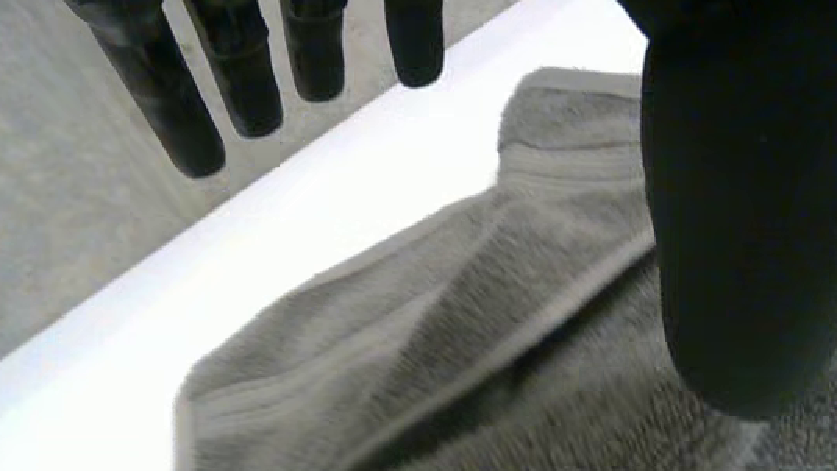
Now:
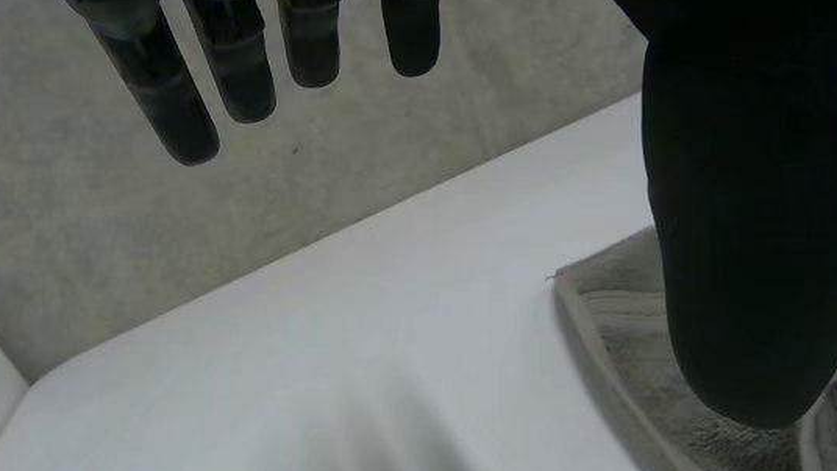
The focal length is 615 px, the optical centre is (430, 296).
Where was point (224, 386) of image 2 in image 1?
out of view
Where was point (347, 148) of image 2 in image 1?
[7, 249]
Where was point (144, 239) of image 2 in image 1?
out of view
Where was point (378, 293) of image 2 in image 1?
[52, 419]
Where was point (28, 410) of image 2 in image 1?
out of view
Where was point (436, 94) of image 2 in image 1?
[105, 168]
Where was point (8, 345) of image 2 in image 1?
out of view
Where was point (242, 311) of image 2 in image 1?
out of view
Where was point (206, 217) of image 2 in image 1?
out of view
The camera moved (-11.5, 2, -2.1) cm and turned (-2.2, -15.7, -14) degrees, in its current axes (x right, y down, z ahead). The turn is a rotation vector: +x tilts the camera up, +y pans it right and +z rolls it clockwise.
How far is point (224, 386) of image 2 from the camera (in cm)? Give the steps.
Match in image 1: out of view, so can't triangulate
Depth by eye ≈ 47.1 cm
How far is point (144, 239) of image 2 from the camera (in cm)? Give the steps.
Match in image 1: out of view, so can't triangulate
Depth by eye ≈ 63.8 cm
